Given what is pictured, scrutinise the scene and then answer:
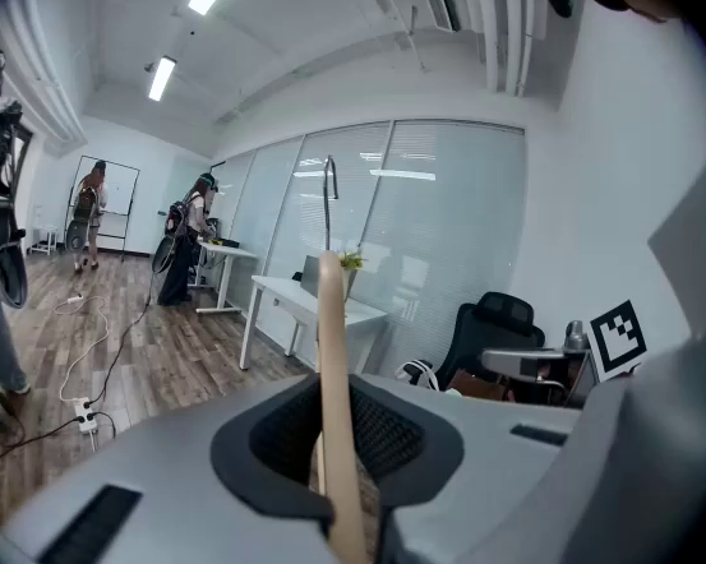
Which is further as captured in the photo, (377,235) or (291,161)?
(291,161)

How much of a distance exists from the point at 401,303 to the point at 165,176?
494.7 centimetres

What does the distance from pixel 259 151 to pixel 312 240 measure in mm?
2071

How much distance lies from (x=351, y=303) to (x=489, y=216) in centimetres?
114.3

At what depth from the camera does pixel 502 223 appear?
111.5cm

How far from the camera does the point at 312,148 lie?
6.327 ft

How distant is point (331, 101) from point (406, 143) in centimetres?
130.5

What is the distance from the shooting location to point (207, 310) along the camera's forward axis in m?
1.87

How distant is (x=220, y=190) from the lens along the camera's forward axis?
3009mm

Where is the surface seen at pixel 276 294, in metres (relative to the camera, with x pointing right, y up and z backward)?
(-0.463, -0.075, -1.107)

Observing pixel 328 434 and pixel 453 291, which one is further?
pixel 453 291

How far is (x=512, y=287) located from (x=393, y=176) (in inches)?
47.52

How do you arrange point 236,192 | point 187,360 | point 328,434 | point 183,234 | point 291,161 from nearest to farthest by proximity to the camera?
point 328,434, point 187,360, point 183,234, point 291,161, point 236,192

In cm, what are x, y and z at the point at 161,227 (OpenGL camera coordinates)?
(-399.4, 115.7, -284.8)

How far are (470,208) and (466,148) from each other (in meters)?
0.52

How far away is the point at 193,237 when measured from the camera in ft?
5.49

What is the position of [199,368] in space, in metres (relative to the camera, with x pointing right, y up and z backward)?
(-1.129, -0.657, -1.111)

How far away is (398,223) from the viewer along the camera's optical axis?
1446 mm

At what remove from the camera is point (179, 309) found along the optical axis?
67.54 inches

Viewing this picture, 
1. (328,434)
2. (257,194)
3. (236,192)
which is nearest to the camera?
(328,434)

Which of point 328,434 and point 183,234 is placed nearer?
point 328,434

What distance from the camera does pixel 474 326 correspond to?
3.513 ft

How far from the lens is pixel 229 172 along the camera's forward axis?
292.4 centimetres
